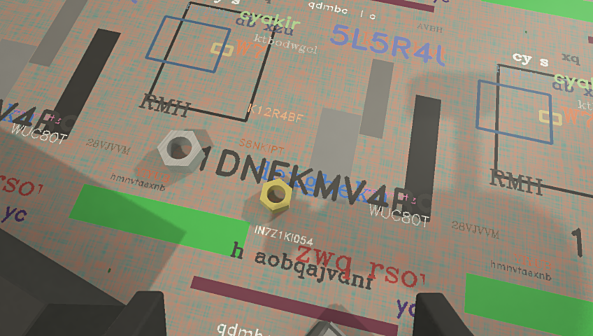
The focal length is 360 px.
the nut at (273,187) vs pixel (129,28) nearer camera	nut at (273,187)
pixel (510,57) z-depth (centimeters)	29.6
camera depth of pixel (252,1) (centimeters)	30.9
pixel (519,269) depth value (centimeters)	23.5
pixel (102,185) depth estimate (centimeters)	24.6
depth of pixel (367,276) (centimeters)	23.0
